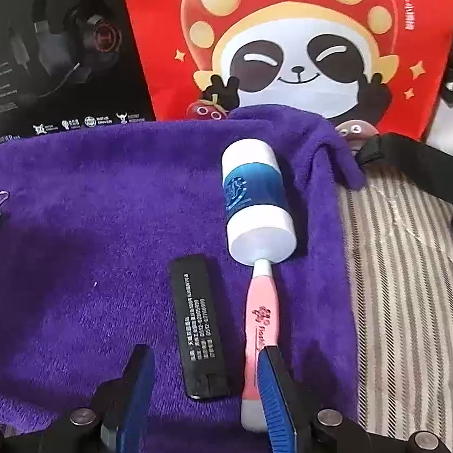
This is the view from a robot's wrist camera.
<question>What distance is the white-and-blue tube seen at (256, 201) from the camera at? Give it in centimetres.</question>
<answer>16.5 cm.</answer>
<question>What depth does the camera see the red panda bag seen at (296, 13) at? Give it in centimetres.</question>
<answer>15.6 cm.</answer>
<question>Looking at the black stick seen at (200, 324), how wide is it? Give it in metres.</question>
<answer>0.020 m.</answer>
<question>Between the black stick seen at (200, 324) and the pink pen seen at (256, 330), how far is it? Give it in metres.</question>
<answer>0.027 m.</answer>
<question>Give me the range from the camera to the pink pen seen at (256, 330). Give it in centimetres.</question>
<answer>15.2 cm.</answer>
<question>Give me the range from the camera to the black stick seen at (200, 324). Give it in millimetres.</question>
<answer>158 mm.</answer>
